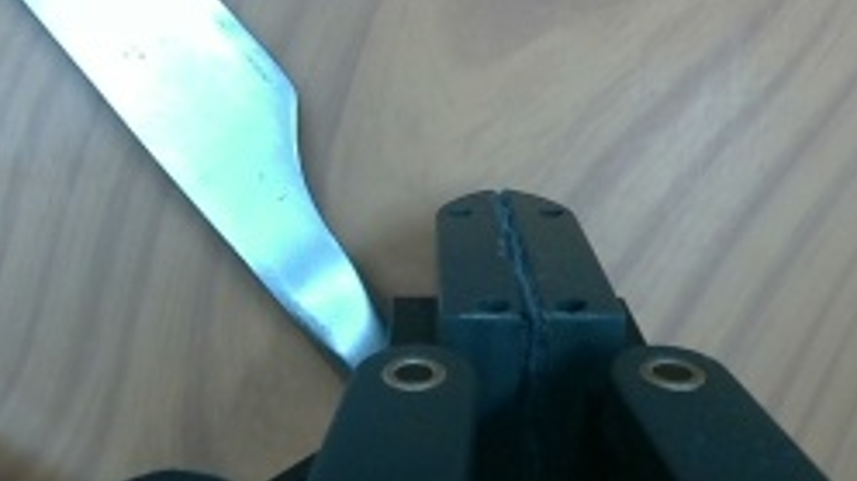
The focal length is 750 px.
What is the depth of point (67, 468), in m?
0.099
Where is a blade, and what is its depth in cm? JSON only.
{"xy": [164, 50], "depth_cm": 10.5}
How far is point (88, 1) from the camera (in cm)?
10.3
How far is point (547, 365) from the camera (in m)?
0.078
